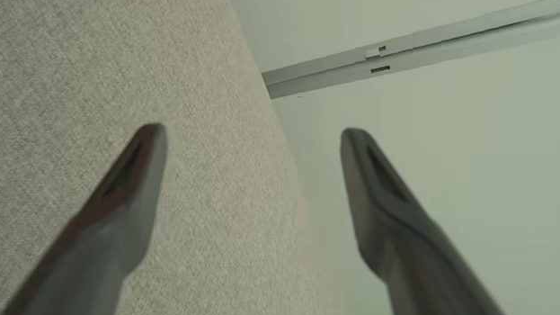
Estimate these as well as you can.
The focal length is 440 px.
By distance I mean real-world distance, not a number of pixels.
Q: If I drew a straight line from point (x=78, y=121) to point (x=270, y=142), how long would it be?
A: approx. 9.2 inches
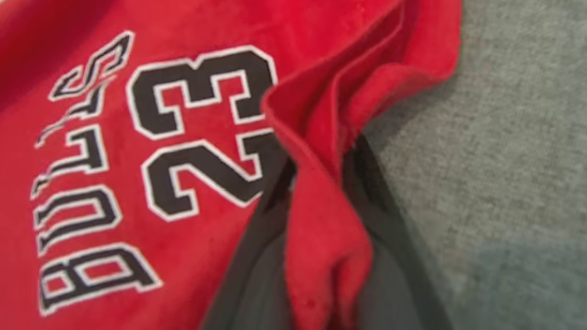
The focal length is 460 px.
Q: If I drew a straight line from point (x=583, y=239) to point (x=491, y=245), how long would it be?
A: approx. 0.6 inches
